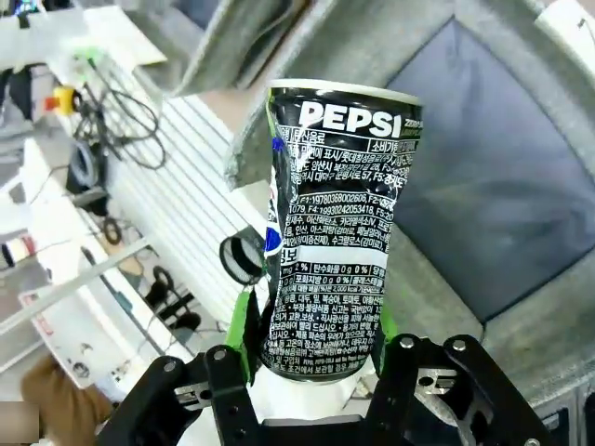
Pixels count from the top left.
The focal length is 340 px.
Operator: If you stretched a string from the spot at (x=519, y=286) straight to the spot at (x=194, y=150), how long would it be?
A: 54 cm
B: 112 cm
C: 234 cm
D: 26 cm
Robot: A
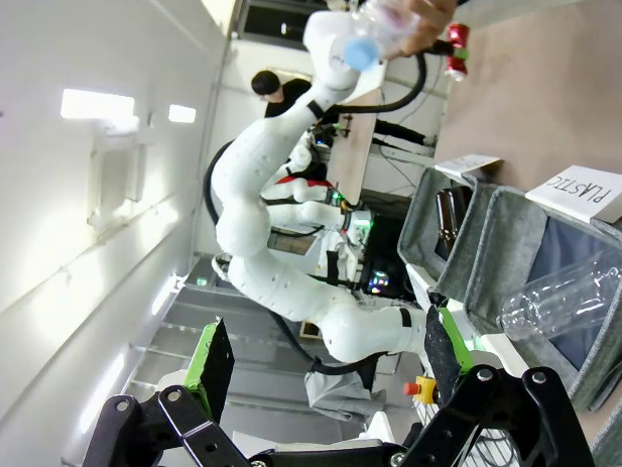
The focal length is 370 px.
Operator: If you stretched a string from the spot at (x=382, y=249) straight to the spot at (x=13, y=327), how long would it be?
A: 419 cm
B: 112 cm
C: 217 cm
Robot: C
